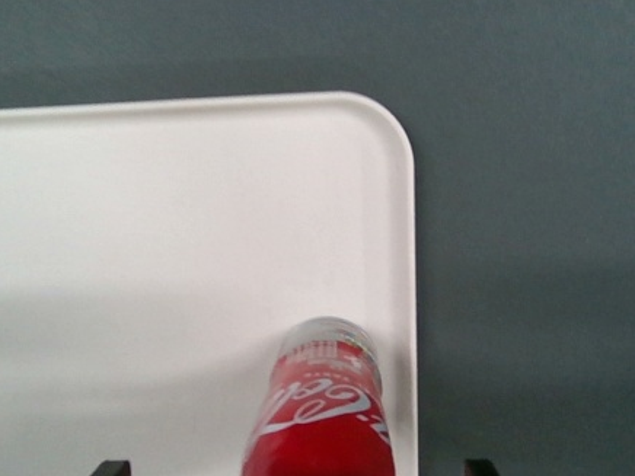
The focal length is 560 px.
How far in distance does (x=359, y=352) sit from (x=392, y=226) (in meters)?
0.067

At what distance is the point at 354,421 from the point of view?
0.173 metres

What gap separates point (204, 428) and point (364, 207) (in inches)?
5.75

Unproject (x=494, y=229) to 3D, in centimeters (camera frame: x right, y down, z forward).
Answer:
(9.0, -0.4, 28.4)

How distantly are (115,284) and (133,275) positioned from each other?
0.010 meters

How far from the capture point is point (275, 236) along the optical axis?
284mm

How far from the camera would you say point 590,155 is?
0.912 feet

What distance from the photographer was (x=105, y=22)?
276 mm

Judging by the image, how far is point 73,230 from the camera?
0.285 m

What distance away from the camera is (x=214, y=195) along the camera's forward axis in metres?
0.282

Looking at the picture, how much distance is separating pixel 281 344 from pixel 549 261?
14.4cm

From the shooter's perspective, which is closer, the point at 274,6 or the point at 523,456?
the point at 274,6

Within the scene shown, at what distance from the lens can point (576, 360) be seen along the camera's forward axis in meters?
0.291

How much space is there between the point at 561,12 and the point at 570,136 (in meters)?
0.058

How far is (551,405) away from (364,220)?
14.3cm

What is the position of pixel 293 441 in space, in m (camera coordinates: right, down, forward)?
(-0.007, 0.060, 0.161)

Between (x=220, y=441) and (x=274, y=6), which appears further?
(x=220, y=441)

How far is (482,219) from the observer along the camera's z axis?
11.15 inches

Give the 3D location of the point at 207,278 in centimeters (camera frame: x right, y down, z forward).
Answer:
(-5.6, 2.1, 28.7)

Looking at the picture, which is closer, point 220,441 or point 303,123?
point 303,123

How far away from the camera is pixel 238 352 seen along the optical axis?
0.957 feet
